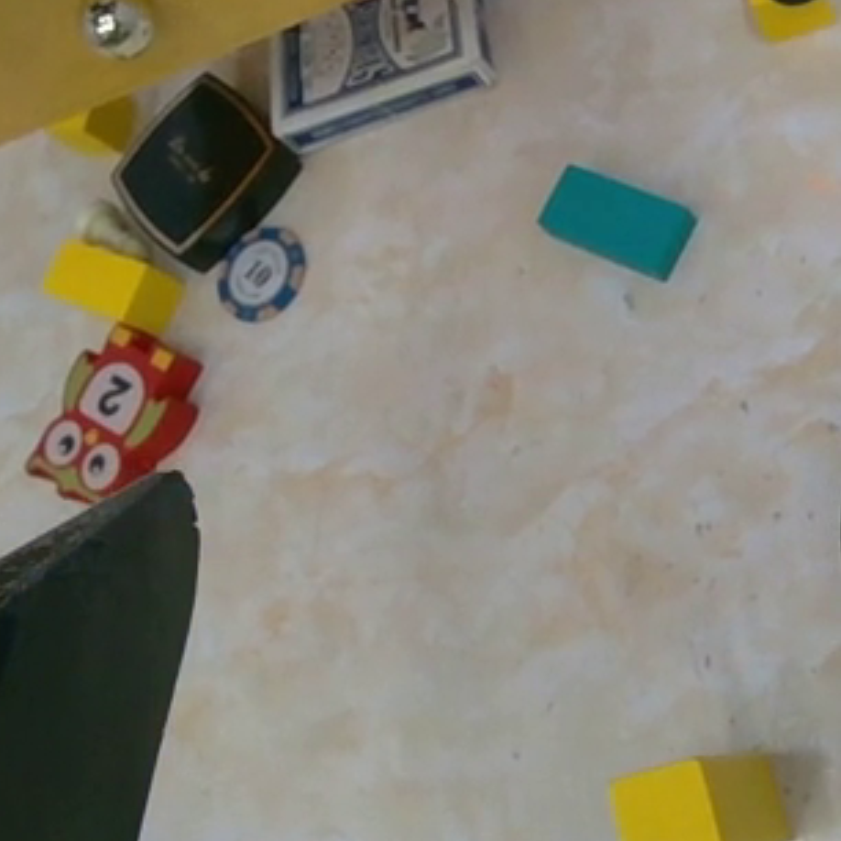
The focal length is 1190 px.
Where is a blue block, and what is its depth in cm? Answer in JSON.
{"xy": [611, 218], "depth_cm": 41.1}
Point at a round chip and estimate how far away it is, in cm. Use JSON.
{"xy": [262, 278], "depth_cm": 47.3}
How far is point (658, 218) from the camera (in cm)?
40.4
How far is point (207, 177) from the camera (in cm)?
47.8
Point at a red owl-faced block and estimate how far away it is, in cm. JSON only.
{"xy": [125, 419], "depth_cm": 45.7}
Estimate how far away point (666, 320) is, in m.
0.41
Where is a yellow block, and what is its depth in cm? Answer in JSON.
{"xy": [699, 809], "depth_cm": 27.9}
